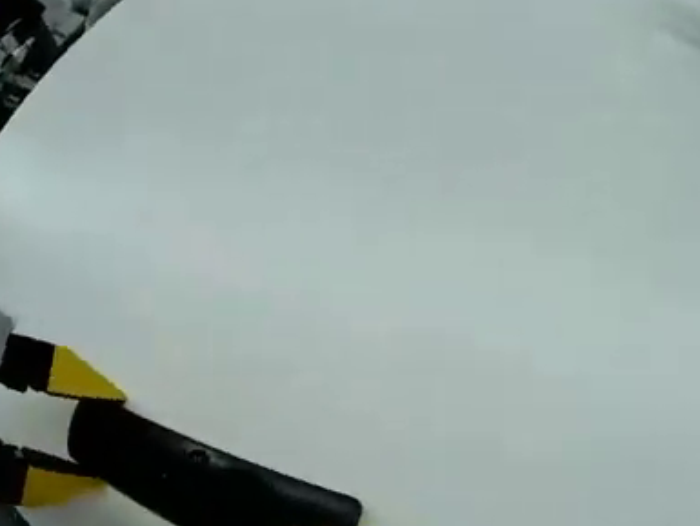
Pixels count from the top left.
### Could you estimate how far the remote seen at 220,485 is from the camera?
About 11.9 cm

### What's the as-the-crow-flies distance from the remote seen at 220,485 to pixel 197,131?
About 21.9 cm

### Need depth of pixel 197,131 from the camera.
About 24.0 cm

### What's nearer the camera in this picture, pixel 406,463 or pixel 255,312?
Pixel 406,463

